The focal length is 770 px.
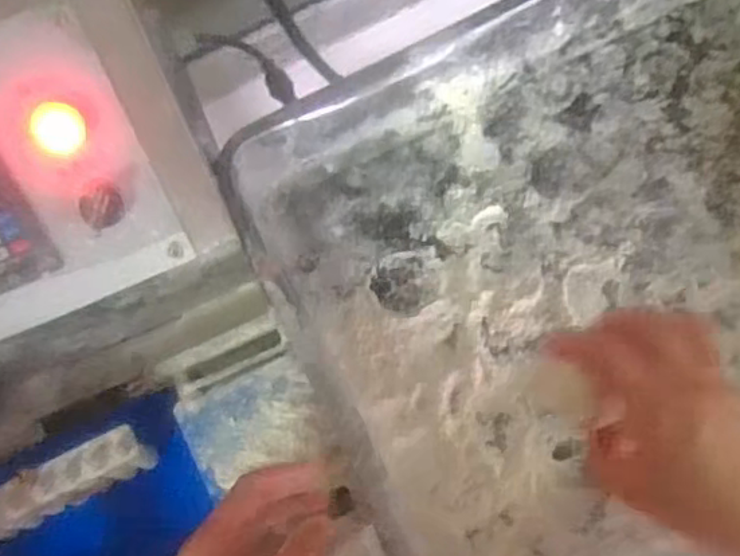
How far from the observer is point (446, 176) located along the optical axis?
22.82 inches

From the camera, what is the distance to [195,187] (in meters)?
0.483

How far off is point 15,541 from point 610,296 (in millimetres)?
474

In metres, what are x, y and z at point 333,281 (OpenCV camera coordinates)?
(-0.026, 0.003, 0.554)

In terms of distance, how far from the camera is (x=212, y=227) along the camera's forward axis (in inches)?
19.63

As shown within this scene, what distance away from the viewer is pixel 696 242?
562 mm

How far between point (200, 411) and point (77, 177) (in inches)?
7.44

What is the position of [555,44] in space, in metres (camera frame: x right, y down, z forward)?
(0.137, -0.171, 0.593)

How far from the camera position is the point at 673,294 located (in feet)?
1.802

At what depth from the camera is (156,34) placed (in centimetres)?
49.1

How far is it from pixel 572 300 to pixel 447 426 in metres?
0.127

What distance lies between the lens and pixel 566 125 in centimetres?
58.6

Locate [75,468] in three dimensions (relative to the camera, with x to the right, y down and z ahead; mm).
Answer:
(-200, 129, 506)

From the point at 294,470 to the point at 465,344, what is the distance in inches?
6.99

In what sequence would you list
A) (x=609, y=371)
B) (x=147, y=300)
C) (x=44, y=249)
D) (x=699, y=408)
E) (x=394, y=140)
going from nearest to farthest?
(x=699, y=408) → (x=609, y=371) → (x=44, y=249) → (x=147, y=300) → (x=394, y=140)

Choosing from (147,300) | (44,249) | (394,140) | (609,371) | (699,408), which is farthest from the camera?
(394,140)

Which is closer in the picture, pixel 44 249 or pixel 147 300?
pixel 44 249

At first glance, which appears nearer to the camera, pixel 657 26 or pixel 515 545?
pixel 515 545

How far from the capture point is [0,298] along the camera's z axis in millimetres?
469

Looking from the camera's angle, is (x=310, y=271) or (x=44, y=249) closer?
(x=44, y=249)

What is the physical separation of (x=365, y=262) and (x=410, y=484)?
0.161 metres

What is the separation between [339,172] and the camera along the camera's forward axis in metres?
0.574
